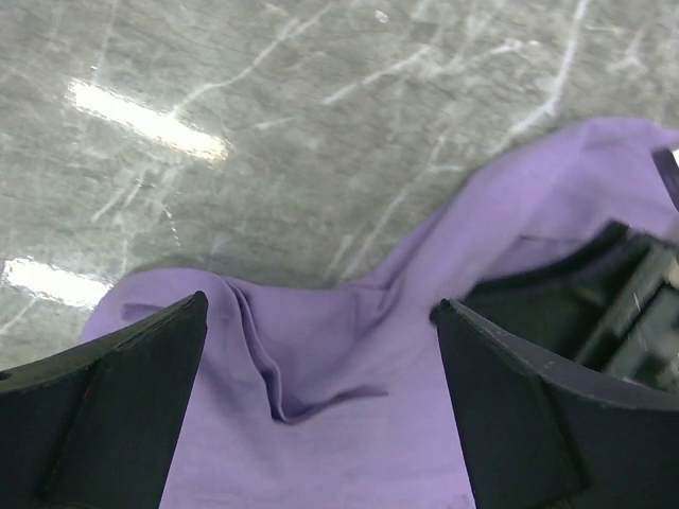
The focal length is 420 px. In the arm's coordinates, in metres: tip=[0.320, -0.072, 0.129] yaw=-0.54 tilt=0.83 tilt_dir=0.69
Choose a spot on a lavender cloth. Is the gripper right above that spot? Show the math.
Lavender cloth: pixel (341, 361)
Spot straight below the gripper: (265, 264)
Error right in the image ≈ 0.043 m
Error up in the image ≈ -0.060 m
Image right, in the arm's axes = (cos(yaw), sin(yaw)) = (cos(-0.54), sin(-0.54)) = (0.858, -0.514)
Image up, in the arm's axes = (-sin(yaw), cos(yaw)) = (0.514, 0.858)
Move = error right × image right + error up × image up = 0.043 × (0.858, -0.514) + (-0.060) × (0.514, 0.858) = (0.006, -0.074) m
Goal = tip + move = (0.320, -0.072) + (0.006, -0.074) = (0.326, -0.146) m
Distance to move = √(0.006² + (-0.074)²) = 0.074 m
Lined up (within 0.02 m)? 0.074 ≥ 0.02, so no
